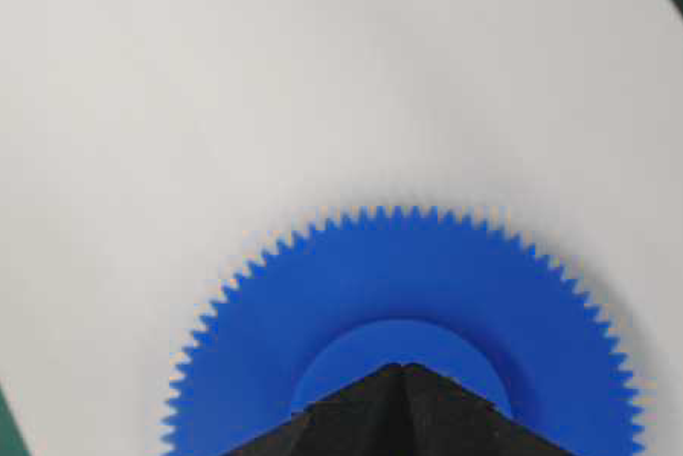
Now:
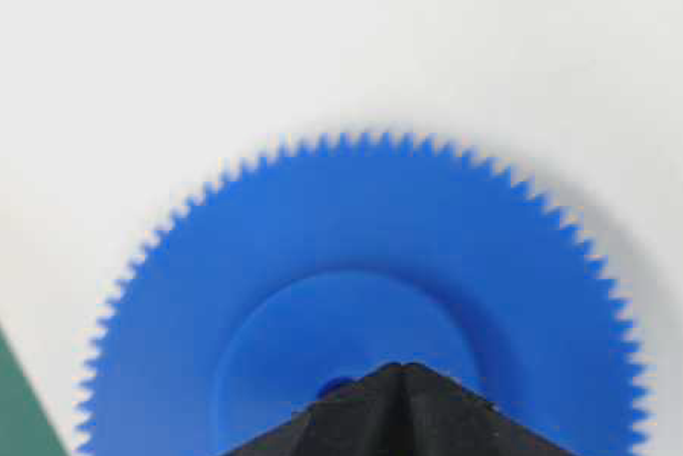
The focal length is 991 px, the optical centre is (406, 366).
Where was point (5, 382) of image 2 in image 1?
[1, 430]
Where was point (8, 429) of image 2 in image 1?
out of view
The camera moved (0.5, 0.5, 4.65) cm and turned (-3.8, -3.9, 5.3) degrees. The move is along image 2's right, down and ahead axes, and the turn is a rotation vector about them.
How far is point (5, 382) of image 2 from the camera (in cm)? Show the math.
Match in image 1: (1, 430)
Lens distortion: small
Without the rotation = (1, 430) rotated by (3.8, 3.9, -5.3) degrees = (83, 397)
Shift in x = 83 - 5 = 78 px
Pixels from centre = 83 - 406 = -323 px
Depth = (focal length * move right - pixels from centre * move ahead) / shift = (991 * 0.5 - (-323) * 4.65) / 78 = (495.5 - (-1501.95)) / 78 = 1997.45 / 78 = 25.6 cm
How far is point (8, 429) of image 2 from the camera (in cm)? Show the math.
Match in image 1: out of view, so can't triangulate
Estimated depth: about 25.4 cm
